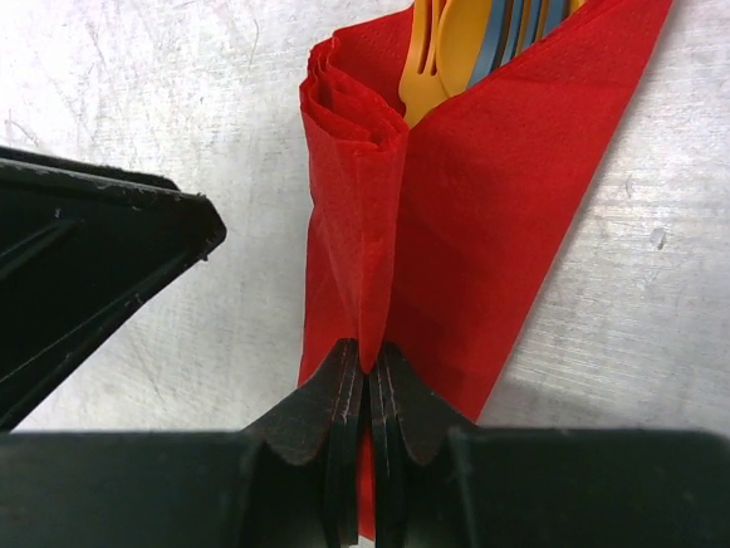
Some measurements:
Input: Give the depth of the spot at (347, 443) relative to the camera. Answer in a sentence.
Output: Measured from the camera, the spot at (347, 443) is 3.2 in away.
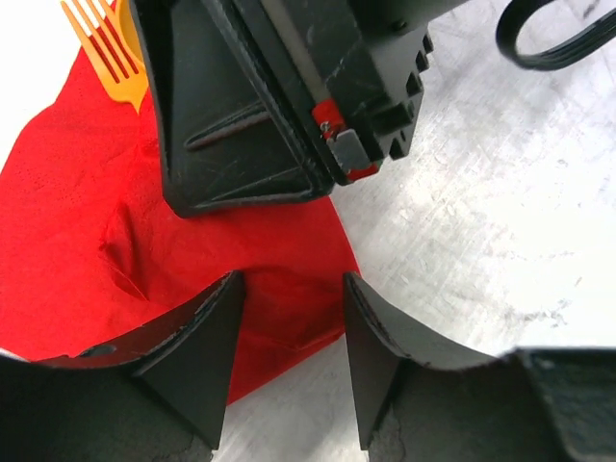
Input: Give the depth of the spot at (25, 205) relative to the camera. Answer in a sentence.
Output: Measured from the camera, the spot at (25, 205) is 6.3 in away.
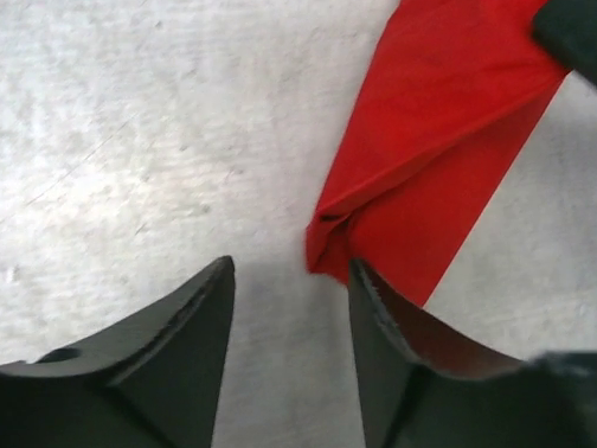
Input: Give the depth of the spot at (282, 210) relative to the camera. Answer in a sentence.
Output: Measured from the camera, the spot at (282, 210) is 7.3 in away.
